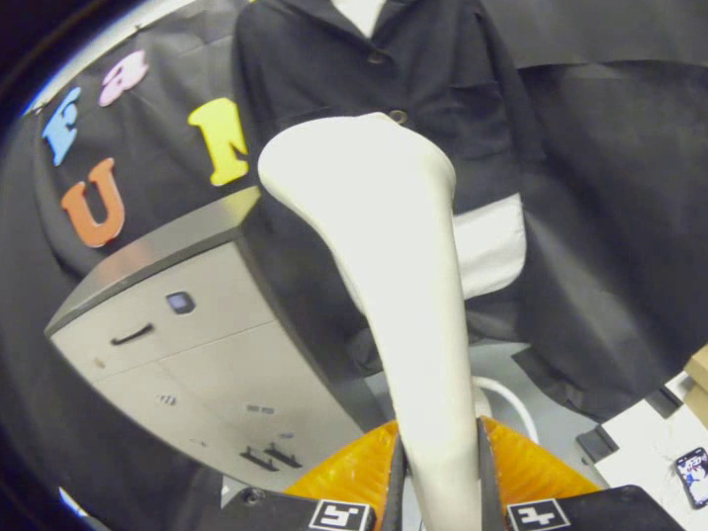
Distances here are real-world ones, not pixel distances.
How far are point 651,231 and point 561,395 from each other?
634 millimetres

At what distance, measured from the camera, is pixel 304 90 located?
38.7 centimetres

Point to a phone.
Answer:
(699,478)

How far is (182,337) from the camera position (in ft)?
1.429

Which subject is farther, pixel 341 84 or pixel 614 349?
pixel 614 349

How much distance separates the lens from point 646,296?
51.9cm

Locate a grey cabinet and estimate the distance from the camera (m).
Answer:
(183, 329), 0.428 m

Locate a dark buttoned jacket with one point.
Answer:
(419,61)

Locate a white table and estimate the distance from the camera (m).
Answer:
[647,451], 0.282 m

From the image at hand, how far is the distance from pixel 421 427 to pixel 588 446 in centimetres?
55.1

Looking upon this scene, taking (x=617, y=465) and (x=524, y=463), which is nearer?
(x=524, y=463)

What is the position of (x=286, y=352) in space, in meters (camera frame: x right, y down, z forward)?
(-0.113, 0.151, 0.480)

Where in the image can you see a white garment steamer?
(390, 259)

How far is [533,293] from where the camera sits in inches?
37.13

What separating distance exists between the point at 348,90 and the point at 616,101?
52.4cm

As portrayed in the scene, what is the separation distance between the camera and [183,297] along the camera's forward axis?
0.400m

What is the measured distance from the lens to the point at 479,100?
401 mm

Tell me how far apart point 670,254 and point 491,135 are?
48.5 centimetres

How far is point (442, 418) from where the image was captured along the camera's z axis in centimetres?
10.3

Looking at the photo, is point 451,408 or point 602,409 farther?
point 602,409

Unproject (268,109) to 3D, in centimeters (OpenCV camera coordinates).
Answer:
(-14.9, -26.7, 41.5)

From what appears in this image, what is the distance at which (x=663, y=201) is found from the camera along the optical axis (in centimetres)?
39.2
